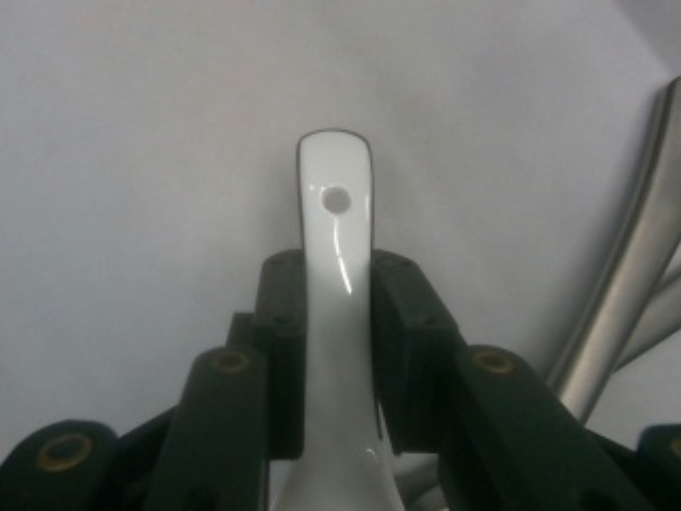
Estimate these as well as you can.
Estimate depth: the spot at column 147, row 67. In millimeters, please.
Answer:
I'd say 130 mm.
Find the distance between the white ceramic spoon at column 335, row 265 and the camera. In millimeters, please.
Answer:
I'd estimate 91 mm.
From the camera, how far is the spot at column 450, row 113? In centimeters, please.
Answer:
Somewhere near 13.6 cm.
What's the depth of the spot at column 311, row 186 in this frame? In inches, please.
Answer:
It's roughly 3.6 in from the lens.
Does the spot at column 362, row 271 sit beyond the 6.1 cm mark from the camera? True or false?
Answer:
true
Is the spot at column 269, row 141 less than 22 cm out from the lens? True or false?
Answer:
true
